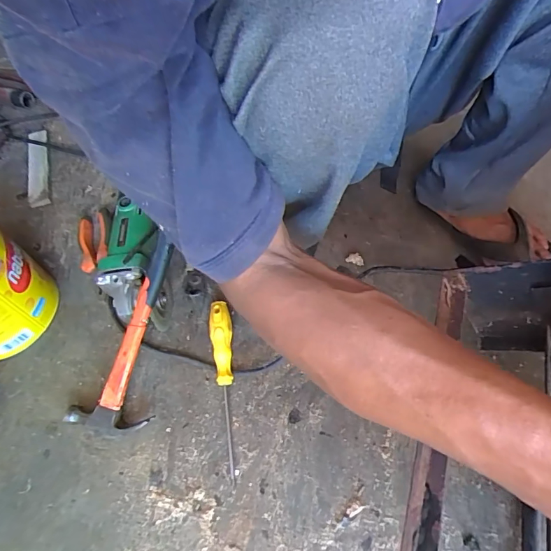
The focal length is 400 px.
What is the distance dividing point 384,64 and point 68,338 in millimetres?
512

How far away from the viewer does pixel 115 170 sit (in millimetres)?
229

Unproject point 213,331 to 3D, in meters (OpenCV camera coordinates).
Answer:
(-0.079, 0.071, 0.507)

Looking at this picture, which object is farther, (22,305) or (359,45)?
(22,305)

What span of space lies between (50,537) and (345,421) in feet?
1.094

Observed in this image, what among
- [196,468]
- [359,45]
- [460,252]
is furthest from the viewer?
[460,252]

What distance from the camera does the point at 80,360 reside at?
0.513 m

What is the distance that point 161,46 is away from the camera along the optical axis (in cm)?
18.6

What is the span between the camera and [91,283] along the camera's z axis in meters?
0.577

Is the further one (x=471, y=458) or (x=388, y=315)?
(x=388, y=315)

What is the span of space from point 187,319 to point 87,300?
15.2 centimetres

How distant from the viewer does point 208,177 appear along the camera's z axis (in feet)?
0.725

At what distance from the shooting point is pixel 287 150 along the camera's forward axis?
8.40 inches

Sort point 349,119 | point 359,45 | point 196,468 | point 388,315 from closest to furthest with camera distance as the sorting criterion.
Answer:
1. point 359,45
2. point 349,119
3. point 388,315
4. point 196,468

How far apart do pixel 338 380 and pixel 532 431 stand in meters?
0.095

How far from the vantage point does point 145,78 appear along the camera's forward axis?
0.645 ft

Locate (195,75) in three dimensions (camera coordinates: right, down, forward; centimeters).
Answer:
(-4.1, -10.2, 20.2)

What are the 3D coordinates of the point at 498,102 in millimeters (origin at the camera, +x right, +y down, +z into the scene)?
(215, -166, 382)

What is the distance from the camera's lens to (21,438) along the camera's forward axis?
1.490 ft

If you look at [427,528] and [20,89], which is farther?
[20,89]

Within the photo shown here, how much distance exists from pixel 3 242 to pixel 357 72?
0.469m

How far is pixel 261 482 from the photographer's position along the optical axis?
0.439 meters

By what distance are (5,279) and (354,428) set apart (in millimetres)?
448
